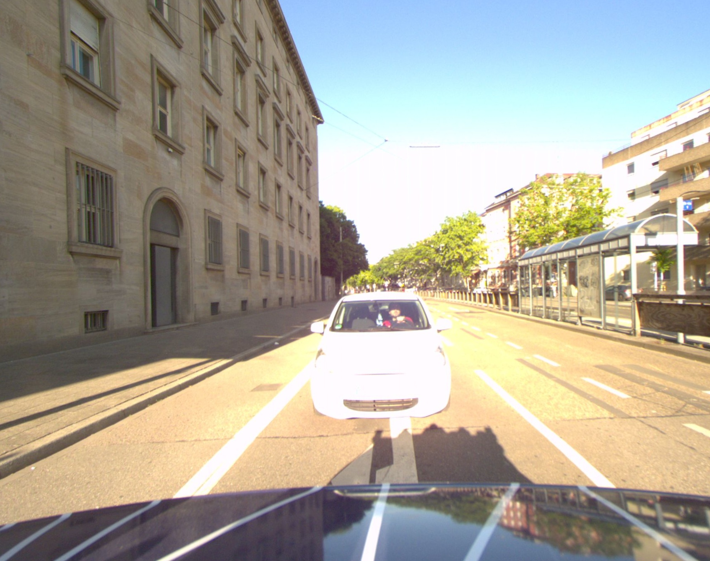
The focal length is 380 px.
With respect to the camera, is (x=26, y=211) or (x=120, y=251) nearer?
(x=26, y=211)

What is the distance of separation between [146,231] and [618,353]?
13399 mm

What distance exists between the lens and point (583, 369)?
6840mm

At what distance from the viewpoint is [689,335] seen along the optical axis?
7.11 meters

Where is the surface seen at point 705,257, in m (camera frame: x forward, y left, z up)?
(28.77, -28.60, 1.86)

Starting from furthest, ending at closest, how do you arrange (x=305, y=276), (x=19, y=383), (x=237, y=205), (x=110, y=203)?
(x=305, y=276), (x=237, y=205), (x=110, y=203), (x=19, y=383)

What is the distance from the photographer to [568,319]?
15.0 meters

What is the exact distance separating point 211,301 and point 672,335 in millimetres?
15590

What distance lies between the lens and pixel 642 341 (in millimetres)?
8773

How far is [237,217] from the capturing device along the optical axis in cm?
1960

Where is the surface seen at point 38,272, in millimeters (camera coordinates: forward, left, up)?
(8754, 6674, 149)

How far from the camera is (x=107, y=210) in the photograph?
10840mm

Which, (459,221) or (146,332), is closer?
(146,332)

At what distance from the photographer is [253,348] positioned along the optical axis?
10.8 m

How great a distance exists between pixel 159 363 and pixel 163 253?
6.17 metres

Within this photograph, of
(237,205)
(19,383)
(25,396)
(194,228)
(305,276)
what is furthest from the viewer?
(305,276)

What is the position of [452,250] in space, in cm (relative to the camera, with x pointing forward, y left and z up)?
(6324, -1661, 494)

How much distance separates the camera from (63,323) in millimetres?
9325

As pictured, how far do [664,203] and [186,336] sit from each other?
41525mm

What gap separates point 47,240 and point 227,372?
4.97 metres

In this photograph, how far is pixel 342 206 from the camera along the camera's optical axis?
6284cm

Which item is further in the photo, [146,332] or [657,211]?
[657,211]

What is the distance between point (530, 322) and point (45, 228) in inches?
593
